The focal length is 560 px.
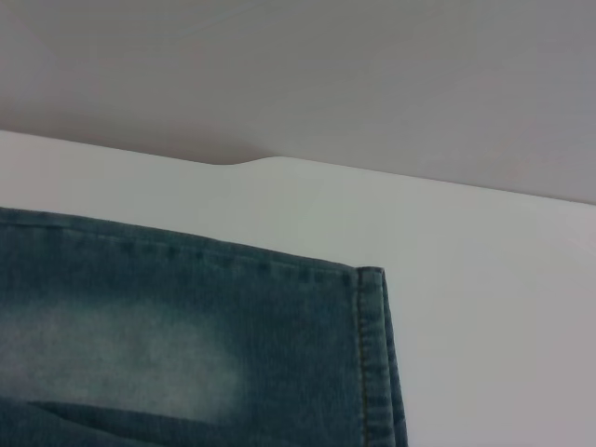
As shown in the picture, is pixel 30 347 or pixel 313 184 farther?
pixel 313 184

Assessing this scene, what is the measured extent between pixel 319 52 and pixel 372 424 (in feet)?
0.764

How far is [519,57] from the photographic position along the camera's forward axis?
0.354 metres

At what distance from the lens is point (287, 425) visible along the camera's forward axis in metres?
0.312

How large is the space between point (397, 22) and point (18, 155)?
11.90 inches

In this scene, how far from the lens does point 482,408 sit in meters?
0.335

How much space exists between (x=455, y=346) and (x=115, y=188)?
0.269 metres

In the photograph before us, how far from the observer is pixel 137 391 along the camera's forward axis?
0.317 m

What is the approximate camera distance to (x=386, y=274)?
0.397 m

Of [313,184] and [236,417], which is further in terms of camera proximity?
[313,184]

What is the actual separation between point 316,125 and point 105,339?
0.215 metres

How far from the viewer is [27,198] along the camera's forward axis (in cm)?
41.0

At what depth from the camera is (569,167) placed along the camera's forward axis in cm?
43.7

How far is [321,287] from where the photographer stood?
38.0 cm

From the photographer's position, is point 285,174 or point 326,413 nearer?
point 326,413

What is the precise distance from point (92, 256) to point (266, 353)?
0.445 feet

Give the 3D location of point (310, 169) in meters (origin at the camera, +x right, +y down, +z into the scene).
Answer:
(0.005, -0.046, 0.468)

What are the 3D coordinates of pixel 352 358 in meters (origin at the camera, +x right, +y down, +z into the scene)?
(0.029, 0.081, 0.344)

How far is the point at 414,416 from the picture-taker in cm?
32.6

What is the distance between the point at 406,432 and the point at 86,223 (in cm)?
25.2

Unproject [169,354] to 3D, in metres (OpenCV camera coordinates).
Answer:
(-0.079, 0.076, 0.334)
